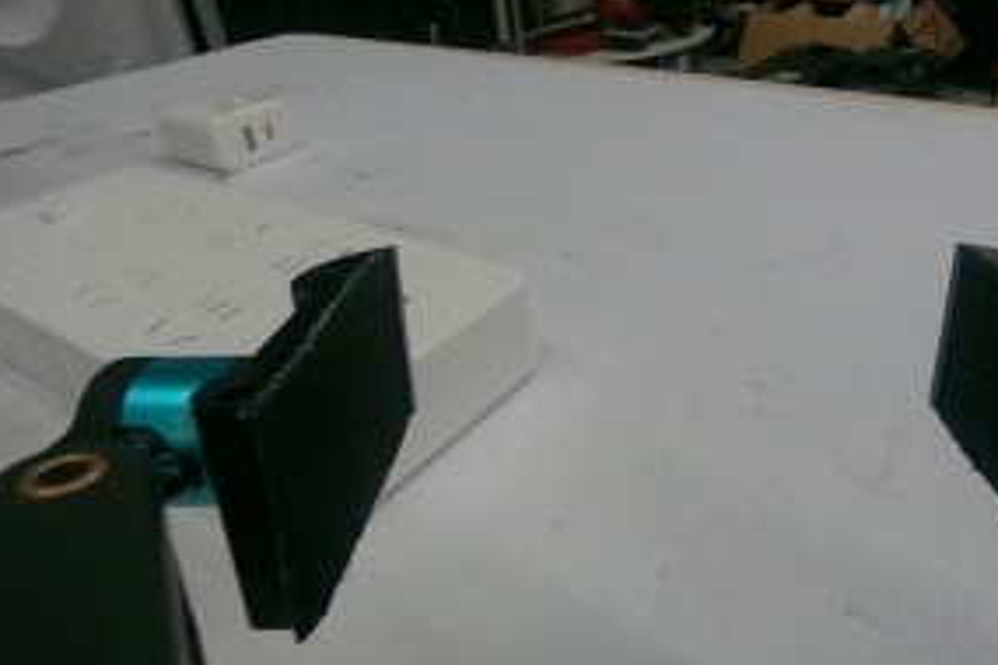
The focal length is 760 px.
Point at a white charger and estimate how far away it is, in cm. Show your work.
Position in the image: (229, 131)
Edge pixels: (162, 133), (295, 133)
Size in pixels = 295 - 162 = 133 px
Physical size ≈ 6.5 cm
Depth = focal length · physical size / size in pixels = 760 · 6.5 / 133 = 37.1 cm
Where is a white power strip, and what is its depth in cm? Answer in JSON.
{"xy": [141, 264], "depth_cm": 23.3}
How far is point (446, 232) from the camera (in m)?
0.308
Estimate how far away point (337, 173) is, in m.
0.374
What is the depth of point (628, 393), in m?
0.211
